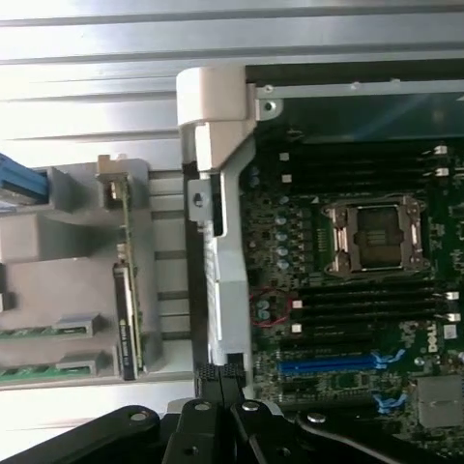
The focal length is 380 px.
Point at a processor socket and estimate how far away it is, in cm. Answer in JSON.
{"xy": [376, 234], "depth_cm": 35.9}
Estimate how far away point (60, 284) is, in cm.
36.5
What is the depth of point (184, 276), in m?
0.376
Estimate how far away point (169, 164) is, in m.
0.379
